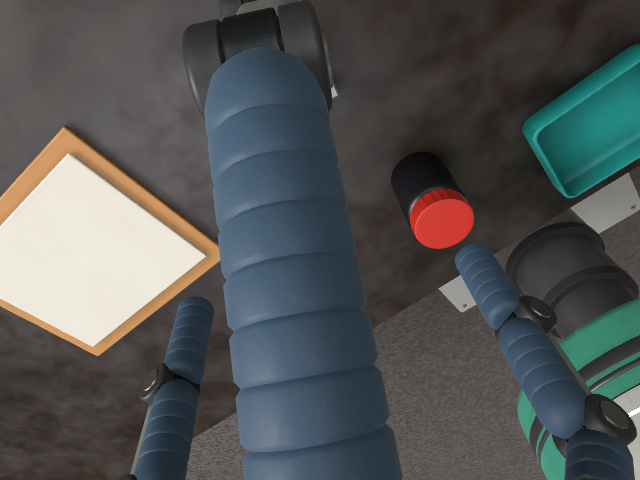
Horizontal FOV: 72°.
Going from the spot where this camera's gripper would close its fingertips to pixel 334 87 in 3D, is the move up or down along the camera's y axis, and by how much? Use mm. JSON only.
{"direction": "up", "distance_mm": 109}

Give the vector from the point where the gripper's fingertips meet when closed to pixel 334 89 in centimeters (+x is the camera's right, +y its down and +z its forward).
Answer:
(1.2, -10.8, 17.1)

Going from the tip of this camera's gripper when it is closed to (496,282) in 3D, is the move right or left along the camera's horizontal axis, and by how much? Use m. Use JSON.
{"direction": "right", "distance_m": 0.068}

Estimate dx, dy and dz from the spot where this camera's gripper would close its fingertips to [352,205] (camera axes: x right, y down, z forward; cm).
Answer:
(3.2, -2.4, 25.4)

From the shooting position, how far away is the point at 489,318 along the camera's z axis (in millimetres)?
165

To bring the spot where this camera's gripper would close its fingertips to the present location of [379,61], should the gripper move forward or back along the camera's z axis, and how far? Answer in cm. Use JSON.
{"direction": "forward", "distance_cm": 17.6}

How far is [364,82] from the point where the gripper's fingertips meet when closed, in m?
0.22

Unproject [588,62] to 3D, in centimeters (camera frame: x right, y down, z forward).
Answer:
(22.3, -14.7, 36.7)

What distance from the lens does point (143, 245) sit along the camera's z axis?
424 millimetres

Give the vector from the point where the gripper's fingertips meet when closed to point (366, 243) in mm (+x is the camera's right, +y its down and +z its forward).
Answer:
(49, 13, 283)

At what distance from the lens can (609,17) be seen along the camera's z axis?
0.35m

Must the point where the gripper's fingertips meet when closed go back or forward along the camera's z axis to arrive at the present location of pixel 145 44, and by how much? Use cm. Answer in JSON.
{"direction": "forward", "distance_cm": 15.5}

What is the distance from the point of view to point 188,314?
186 millimetres

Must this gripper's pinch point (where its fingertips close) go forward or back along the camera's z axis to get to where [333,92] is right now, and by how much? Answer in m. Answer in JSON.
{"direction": "forward", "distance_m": 0.172}

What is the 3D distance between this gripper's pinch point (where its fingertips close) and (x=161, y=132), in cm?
24.9

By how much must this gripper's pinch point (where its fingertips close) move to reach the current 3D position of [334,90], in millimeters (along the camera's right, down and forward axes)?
(12, -108, 171)

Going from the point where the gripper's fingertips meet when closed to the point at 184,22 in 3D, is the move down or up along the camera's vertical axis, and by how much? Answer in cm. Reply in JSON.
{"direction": "up", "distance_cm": 15.0}
